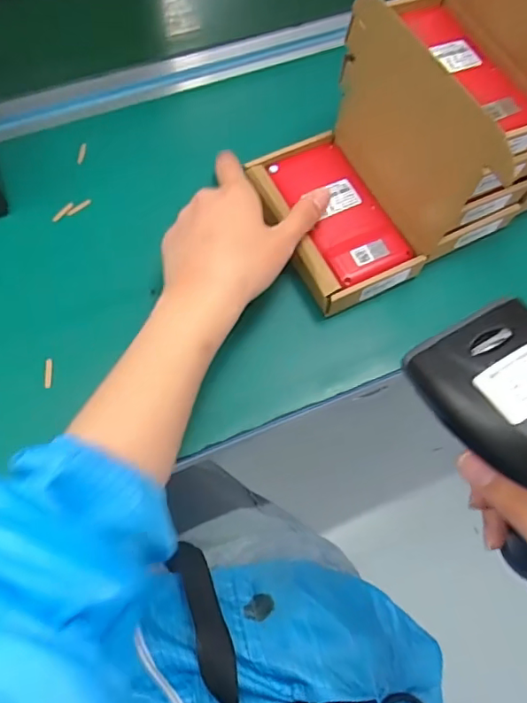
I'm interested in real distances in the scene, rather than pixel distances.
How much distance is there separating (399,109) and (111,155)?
8.93 inches

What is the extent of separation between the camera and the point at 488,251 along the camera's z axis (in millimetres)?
429

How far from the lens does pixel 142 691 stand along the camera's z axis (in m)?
0.37

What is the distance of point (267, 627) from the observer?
0.40 meters

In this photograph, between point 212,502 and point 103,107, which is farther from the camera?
point 212,502

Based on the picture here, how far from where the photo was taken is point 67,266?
1.370 feet

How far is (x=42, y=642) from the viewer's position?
21.3cm

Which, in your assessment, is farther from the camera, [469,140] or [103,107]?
[103,107]

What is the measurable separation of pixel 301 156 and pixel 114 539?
1.021 feet

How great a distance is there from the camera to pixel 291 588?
430 millimetres

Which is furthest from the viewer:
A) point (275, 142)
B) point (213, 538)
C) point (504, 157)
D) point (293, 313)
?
point (213, 538)

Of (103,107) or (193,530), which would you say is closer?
(103,107)

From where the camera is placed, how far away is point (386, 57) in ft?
1.16

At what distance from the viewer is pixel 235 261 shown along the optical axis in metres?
0.33

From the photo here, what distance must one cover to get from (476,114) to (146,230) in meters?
0.24

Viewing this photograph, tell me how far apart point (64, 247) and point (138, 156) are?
0.325ft

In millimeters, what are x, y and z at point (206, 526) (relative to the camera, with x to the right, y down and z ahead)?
(-54, 168, 532)

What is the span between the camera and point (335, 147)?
434 mm

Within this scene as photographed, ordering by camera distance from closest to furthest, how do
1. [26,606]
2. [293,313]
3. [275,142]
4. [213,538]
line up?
[26,606]
[293,313]
[275,142]
[213,538]

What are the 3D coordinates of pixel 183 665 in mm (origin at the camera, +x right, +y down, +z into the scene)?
(-54, 212, 374)

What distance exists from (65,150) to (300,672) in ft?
1.39

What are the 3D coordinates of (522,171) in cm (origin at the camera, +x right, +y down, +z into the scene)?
(17.5, -12.2, 37.8)

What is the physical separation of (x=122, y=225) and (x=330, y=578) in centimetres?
32.8
